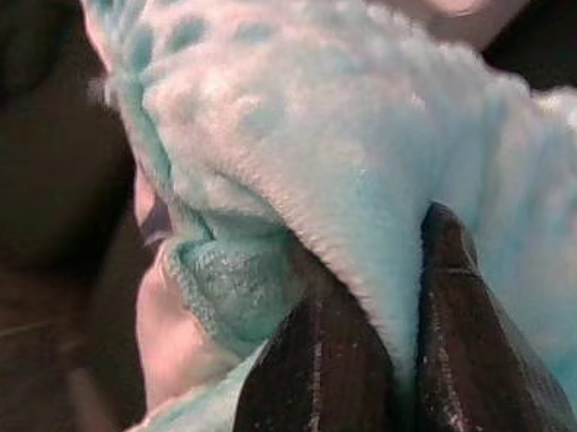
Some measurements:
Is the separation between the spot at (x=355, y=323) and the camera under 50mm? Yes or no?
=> no
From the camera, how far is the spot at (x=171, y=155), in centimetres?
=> 11.1cm
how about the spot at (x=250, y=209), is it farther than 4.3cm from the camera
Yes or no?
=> yes
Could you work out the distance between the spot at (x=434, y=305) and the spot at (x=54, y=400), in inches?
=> 36.1in
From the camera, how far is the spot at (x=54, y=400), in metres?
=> 0.878m
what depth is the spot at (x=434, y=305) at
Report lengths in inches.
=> 2.7in
